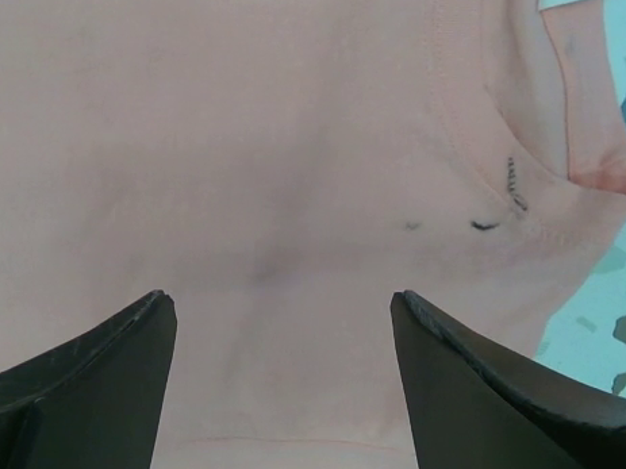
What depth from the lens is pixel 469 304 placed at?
0.24 meters

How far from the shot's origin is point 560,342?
25.2cm

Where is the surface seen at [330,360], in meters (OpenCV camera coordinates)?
(0.008, 0.057, 0.241)

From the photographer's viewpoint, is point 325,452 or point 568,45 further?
point 325,452

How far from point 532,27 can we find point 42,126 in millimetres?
204

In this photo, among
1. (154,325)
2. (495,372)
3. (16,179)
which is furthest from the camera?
(16,179)

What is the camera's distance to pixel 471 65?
0.22 meters

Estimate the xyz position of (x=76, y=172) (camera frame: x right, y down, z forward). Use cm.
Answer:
(-9.8, -2.6, 21.5)

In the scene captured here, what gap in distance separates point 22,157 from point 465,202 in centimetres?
18.7

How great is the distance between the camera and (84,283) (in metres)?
0.22

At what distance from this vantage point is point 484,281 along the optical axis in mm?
241

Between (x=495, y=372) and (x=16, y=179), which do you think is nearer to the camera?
(x=495, y=372)

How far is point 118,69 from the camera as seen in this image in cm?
21.0

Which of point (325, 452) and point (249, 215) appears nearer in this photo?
point (249, 215)

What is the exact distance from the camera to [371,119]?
0.734 ft

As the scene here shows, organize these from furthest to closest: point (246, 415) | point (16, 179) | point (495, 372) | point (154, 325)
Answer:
1. point (246, 415)
2. point (16, 179)
3. point (154, 325)
4. point (495, 372)

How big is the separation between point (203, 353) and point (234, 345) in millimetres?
14

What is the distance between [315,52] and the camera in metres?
0.22

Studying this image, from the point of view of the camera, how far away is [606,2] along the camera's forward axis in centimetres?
22.5

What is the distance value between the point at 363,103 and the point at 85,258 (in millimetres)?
134

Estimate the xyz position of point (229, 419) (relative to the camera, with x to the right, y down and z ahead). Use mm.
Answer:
(-39, 85, 241)

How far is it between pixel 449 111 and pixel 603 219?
7.5 cm
